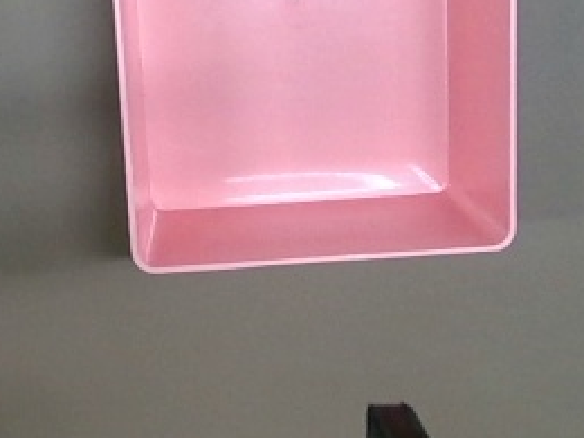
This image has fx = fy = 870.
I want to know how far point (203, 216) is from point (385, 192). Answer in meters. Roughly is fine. roughly 0.14 meters
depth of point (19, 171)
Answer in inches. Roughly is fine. roughly 25 inches
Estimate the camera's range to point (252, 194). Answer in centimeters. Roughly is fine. roughly 66 centimeters
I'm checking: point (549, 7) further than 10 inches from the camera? yes
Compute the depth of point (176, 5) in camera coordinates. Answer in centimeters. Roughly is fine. roughly 60 centimeters
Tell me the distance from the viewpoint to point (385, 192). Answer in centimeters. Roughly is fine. roughly 67 centimeters
